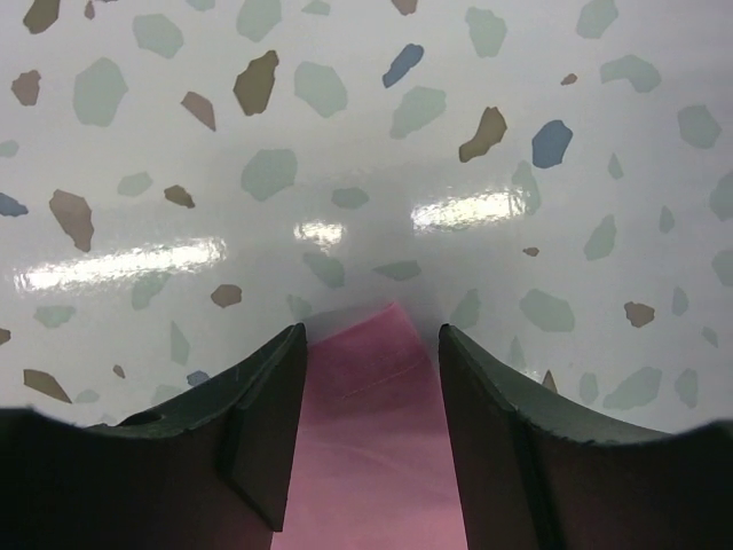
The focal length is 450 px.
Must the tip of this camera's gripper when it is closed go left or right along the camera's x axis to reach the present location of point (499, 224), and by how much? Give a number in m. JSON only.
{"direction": "right", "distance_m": 0.042}

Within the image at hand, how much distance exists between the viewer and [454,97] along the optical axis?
0.142 metres

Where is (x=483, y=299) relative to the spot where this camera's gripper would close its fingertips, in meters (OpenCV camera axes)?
(0.038, -0.012, 0.003)

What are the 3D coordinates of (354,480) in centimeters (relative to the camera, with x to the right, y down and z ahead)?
(-0.8, 7.1, 16.1)

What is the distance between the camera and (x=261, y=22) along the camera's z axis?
5.42 inches

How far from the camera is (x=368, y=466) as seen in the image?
160mm

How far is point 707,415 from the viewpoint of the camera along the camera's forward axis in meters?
0.161

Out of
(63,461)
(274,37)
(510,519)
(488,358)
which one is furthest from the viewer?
(274,37)

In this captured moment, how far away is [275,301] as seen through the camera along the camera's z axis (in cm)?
15.1

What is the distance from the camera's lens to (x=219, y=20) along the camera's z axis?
5.40 inches

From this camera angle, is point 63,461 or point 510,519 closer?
point 63,461

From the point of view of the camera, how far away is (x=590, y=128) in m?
0.145

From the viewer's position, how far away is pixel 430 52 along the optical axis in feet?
0.459

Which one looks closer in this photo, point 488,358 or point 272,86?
point 488,358

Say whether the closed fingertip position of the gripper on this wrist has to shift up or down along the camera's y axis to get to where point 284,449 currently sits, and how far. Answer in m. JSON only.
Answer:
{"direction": "down", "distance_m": 0.024}

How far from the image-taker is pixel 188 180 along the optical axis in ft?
0.473

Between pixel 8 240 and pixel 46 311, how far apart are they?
0.084ft

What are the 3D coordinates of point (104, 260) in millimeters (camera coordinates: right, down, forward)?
(-89, -7, 147)

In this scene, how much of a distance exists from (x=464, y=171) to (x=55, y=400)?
0.160m

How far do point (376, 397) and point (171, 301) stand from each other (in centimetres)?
7.6

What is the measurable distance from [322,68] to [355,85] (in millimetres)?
12

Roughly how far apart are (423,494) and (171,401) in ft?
0.360

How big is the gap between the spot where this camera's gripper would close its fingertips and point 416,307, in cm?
1.8

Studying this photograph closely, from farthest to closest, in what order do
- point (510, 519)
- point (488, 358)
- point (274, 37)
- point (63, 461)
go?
1. point (274, 37)
2. point (488, 358)
3. point (510, 519)
4. point (63, 461)

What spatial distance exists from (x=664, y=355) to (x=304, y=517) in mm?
141

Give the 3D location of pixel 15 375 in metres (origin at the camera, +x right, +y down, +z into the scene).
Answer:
(-0.123, 0.032, 0.152)
